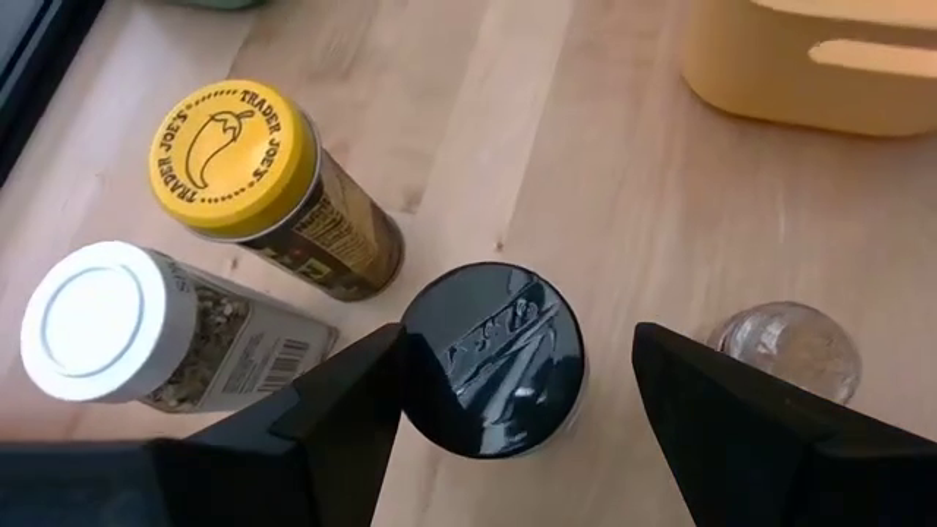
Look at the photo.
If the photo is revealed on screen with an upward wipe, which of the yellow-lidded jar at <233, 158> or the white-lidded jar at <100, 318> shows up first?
The white-lidded jar
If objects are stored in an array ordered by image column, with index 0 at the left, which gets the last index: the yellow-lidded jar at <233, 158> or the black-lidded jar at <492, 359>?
The black-lidded jar
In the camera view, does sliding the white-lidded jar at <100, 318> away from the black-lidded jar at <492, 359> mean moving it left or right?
Left
